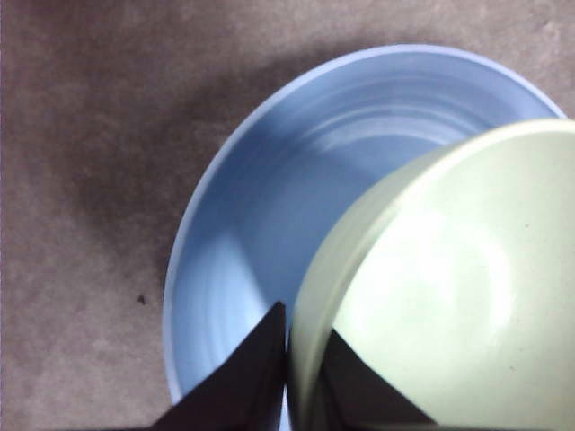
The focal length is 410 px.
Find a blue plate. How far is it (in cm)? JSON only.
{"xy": [374, 108], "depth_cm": 17.0}
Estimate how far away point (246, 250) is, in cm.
15.8
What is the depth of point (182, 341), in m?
0.141
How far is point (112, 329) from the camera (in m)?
0.154
